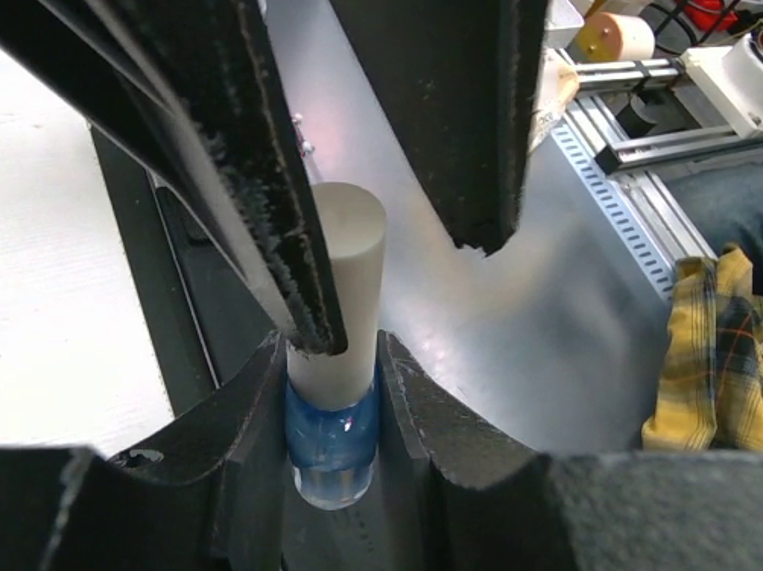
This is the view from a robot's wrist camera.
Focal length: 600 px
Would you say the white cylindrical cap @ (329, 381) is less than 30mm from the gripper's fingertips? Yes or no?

No

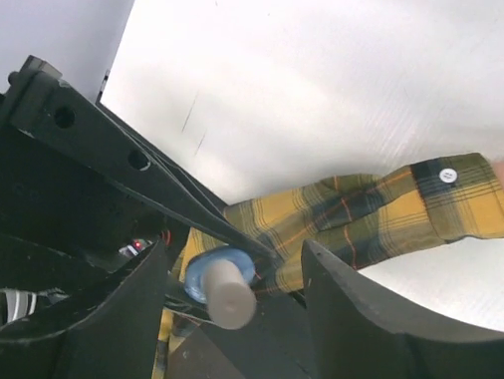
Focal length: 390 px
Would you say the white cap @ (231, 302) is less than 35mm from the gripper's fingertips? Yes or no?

Yes

